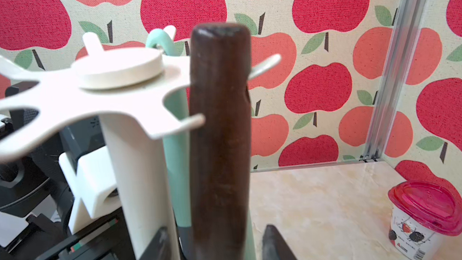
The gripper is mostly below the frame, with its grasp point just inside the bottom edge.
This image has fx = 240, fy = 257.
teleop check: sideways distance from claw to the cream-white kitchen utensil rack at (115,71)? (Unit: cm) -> left by 2.8
